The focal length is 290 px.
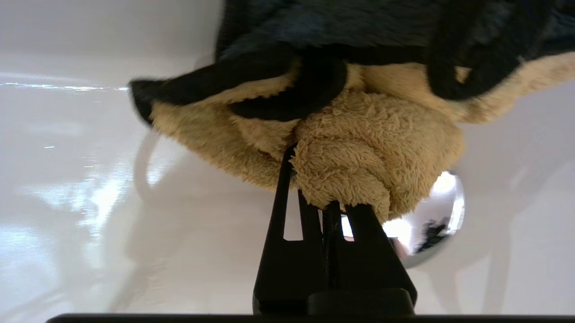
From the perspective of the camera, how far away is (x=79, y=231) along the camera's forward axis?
177 mm

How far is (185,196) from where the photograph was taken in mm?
177

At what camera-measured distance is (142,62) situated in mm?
164

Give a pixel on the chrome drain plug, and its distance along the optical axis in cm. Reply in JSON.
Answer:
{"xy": [442, 224], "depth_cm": 17.5}

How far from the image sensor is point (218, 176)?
174 mm

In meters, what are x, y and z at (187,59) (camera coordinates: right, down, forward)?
(-0.057, -0.060, 0.164)

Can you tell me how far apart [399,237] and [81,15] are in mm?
220

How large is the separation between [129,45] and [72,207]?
104 mm

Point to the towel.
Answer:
(359, 148)

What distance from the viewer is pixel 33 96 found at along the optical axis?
0.165 meters

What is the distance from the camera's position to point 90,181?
175 mm

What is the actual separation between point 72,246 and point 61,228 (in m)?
0.013

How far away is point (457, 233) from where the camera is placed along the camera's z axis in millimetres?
174

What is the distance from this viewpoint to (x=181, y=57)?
163 mm

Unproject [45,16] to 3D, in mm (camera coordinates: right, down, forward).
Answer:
(-128, -79, 151)

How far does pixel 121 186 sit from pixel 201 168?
0.166ft
